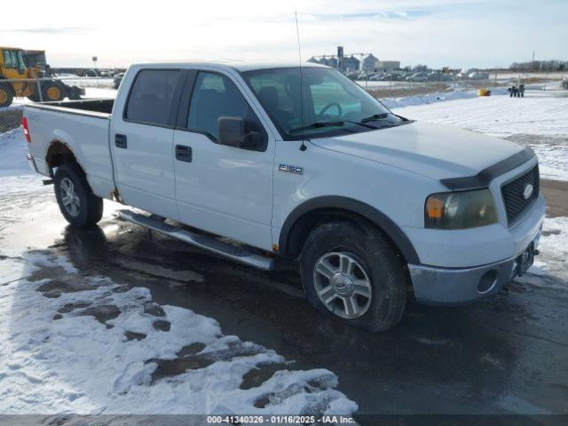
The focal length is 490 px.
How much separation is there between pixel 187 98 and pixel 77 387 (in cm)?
265

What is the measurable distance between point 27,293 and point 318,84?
332cm

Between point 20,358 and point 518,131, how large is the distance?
13.6 metres

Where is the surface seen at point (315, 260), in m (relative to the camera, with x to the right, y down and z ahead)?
(0.25, 0.37, 3.83)

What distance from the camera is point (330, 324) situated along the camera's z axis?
389 centimetres

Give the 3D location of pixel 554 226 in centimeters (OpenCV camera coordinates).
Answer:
(326, 17, 591)

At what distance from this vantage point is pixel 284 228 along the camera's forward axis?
390 centimetres

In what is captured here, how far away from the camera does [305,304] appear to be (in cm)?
426

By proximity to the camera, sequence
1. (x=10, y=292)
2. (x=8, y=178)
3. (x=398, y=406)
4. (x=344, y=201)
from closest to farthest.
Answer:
(x=398, y=406)
(x=344, y=201)
(x=10, y=292)
(x=8, y=178)

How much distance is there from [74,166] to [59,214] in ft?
3.92

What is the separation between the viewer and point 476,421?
2.81m

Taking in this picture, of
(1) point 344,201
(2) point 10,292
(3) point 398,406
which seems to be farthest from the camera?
(2) point 10,292

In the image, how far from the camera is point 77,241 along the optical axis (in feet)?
19.4

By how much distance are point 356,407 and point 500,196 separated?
1688mm

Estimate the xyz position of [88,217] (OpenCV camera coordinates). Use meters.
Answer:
(-2.46, 0.06, 6.18)

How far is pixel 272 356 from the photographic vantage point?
3457mm

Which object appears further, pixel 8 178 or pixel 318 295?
pixel 8 178

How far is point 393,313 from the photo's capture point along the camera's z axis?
11.5 ft

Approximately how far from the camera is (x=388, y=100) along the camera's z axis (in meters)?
23.9

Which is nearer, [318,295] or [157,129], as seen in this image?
[318,295]

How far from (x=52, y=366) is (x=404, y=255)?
250 centimetres

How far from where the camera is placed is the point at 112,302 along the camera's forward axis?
14.1 ft

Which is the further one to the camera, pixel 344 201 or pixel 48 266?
pixel 48 266
